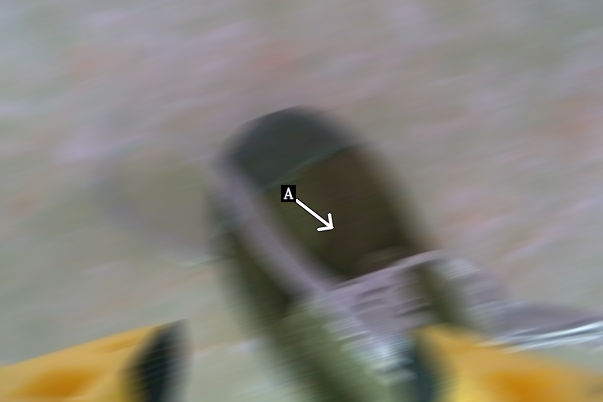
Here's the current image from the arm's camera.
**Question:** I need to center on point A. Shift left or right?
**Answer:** right

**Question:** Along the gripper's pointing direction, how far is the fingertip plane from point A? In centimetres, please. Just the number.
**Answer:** 9.6

